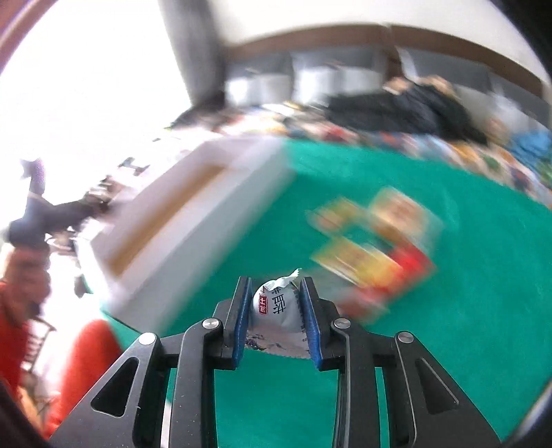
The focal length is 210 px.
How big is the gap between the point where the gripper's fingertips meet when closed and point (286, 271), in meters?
0.201

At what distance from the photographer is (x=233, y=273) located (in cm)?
34.8

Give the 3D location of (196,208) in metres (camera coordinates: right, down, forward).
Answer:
(-0.126, -0.033, 0.329)

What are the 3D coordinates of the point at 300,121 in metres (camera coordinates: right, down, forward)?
(0.135, -0.538, 0.974)

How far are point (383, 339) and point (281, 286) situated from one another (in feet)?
0.184

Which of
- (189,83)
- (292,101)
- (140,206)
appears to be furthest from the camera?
(189,83)

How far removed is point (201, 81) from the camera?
142.9 cm

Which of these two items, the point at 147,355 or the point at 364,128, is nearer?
the point at 147,355

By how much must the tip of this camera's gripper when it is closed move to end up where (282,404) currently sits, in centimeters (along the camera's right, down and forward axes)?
(0.9, 17.5, 6.1)

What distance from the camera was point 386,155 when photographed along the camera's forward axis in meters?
0.490

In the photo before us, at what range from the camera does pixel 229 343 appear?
72 millimetres

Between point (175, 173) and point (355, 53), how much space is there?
47.22 inches

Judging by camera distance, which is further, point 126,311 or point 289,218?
point 289,218

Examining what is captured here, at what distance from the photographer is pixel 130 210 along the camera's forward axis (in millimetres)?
477

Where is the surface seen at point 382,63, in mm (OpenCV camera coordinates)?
(648, -984, 852)

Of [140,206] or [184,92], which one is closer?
[140,206]

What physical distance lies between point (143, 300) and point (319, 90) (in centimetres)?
131.2

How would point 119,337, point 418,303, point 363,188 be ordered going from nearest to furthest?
point 418,303, point 119,337, point 363,188

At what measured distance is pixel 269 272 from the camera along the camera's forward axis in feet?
1.093

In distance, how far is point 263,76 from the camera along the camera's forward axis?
3.966 ft

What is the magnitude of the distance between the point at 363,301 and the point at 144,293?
0.316 meters

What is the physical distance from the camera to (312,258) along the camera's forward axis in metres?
0.331

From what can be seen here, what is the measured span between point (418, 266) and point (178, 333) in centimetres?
36.9

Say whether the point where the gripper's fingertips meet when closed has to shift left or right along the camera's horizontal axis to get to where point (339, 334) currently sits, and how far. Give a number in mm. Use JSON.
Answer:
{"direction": "right", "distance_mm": 24}

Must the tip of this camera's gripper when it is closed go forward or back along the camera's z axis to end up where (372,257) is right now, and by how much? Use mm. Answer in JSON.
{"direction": "forward", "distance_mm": 141}

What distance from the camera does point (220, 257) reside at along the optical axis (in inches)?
14.77

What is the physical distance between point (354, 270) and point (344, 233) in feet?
0.278
